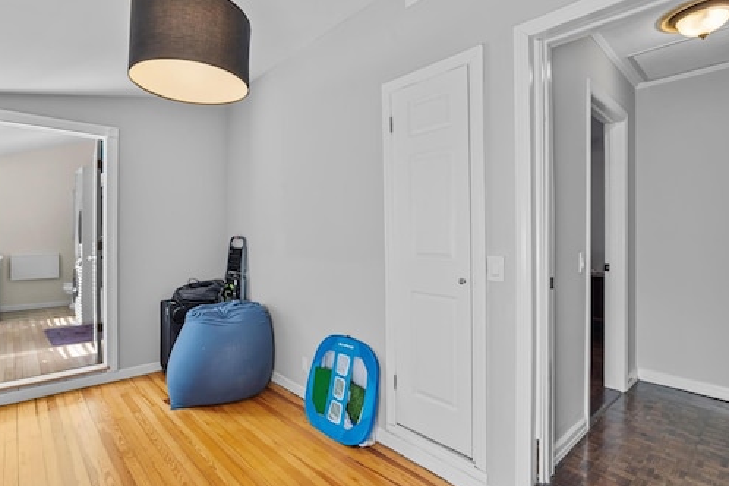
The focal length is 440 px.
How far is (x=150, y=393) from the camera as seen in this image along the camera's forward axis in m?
3.35

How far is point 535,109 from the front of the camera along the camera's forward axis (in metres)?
1.93

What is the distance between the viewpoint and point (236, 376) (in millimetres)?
3165

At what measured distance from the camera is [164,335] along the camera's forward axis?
3.77 meters

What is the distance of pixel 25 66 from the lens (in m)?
2.67

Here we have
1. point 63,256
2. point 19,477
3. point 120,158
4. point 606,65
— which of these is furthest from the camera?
point 63,256

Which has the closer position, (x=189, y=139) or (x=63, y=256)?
(x=189, y=139)

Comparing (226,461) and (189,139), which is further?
(189,139)

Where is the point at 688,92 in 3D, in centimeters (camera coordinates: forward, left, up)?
(349, -242, 112)

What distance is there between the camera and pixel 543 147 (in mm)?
1954

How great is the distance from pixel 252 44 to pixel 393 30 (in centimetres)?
108

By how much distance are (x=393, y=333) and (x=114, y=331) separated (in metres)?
2.55

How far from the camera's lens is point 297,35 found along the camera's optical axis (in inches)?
116

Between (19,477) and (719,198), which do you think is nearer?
(19,477)

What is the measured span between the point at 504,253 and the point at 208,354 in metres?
2.14

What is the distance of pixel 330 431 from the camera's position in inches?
107

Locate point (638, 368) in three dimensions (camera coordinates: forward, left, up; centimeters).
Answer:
(377, -222, -102)

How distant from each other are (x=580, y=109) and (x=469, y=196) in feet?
3.50

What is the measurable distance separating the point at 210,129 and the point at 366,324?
2.54m

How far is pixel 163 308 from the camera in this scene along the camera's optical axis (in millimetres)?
3808

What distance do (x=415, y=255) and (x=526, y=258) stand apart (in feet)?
2.06

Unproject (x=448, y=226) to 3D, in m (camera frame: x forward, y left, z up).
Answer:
(2.22, -0.41, 0.08)

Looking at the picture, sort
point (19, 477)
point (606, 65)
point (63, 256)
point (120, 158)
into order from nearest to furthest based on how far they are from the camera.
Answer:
point (19, 477) < point (606, 65) < point (120, 158) < point (63, 256)
